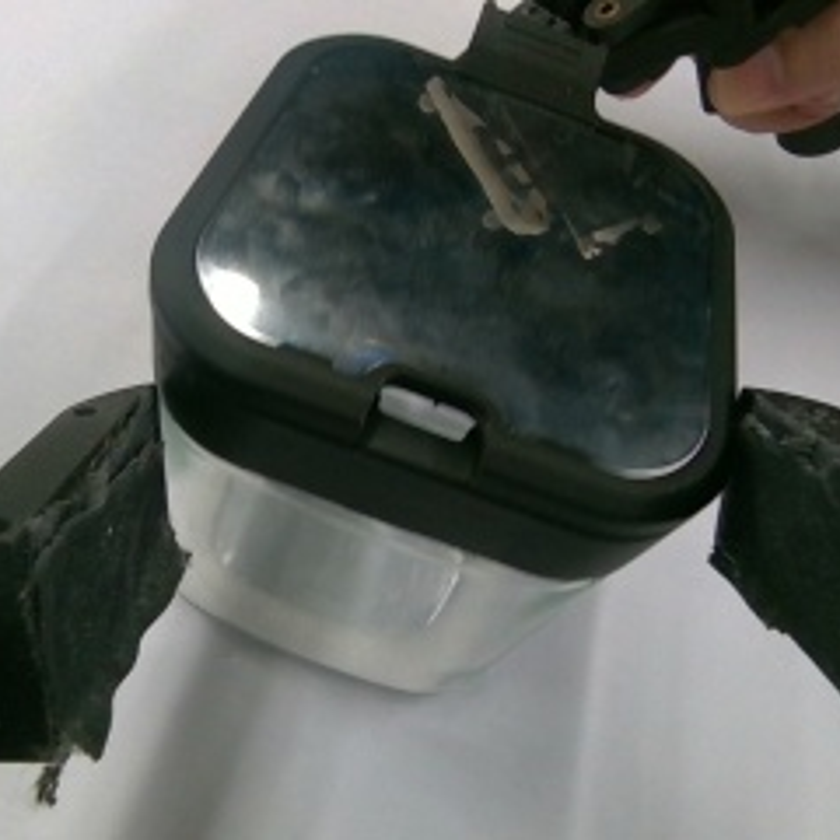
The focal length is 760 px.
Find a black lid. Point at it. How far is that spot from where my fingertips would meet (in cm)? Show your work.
Where the fingertips would meet: pixel (435, 433), depth ≈ 11.2 cm
Black lid: pixel (442, 264), depth ≈ 10.2 cm
Ahead = object depth − fingertip depth = 10.2 − 11.2 = -1.0 cm
Right of the fingertips ≈ 0.0 cm
Down from the fingertips ≈ -2.3 cm
Distance = √(ahead² + right² + down²) = √((-1.0)² + 0.0² + (-2.3)²) = 2.5 cm
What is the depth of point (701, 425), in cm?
8.5
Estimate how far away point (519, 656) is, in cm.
16.2
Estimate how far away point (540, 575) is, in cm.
10.1
